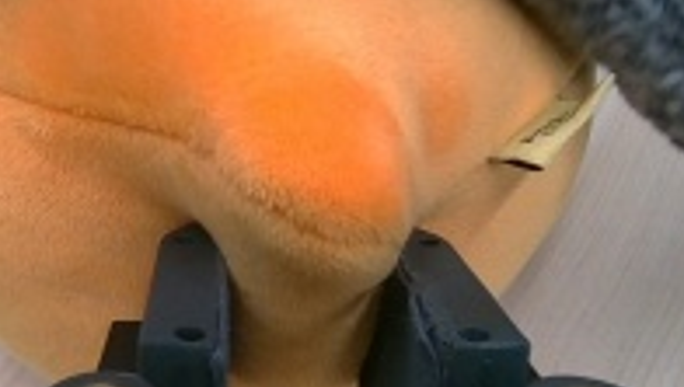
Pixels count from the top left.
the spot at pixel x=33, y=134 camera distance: 9.2cm.
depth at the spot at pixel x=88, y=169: 9.2cm.
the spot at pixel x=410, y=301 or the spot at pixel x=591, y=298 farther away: The spot at pixel x=591, y=298.
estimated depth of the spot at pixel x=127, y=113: 8.8cm.
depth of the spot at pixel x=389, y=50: 10.3cm.
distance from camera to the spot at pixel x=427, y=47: 10.7cm.
